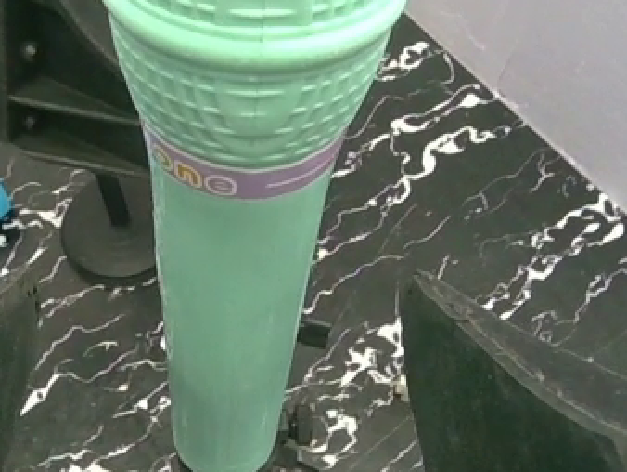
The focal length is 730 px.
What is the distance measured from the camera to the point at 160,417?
0.560 metres

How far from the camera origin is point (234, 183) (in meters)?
0.118

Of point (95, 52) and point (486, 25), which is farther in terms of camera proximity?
point (486, 25)

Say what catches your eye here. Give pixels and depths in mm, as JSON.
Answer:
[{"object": "ribbed mint-green plastic microphone", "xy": [242, 21], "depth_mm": 90}, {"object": "green microphone", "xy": [249, 110], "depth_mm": 101}]

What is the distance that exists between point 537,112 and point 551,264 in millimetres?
152

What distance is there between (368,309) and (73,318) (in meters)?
0.245

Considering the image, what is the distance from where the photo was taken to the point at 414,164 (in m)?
0.688

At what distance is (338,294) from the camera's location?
0.620m

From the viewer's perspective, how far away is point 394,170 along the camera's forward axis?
26.89 inches

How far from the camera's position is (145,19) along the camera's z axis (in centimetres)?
9.4

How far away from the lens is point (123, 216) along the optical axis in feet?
2.009

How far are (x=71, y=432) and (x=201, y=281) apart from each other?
0.458 metres

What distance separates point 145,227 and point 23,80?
1.338ft

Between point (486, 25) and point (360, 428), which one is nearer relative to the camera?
point (360, 428)

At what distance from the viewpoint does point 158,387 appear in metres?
0.571

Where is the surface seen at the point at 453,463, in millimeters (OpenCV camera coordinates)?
(22, 36, 120)

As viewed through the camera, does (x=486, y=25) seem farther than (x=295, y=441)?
Yes

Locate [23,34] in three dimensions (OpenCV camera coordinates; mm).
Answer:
(-91, -63, 216)
